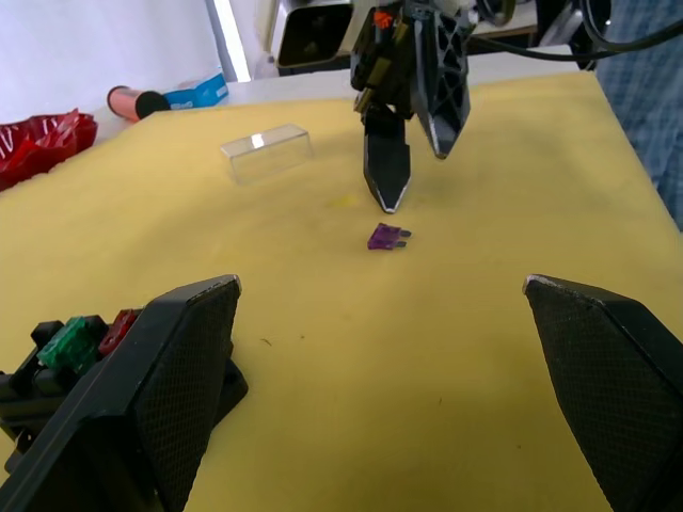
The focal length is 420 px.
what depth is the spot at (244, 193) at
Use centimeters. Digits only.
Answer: 31
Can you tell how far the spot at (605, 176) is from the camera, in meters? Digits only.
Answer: 0.24
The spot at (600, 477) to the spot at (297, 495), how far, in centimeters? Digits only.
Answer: 8
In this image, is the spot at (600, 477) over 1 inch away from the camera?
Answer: yes
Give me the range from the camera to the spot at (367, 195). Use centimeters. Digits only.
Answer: 27
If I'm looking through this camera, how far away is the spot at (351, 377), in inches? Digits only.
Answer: 6
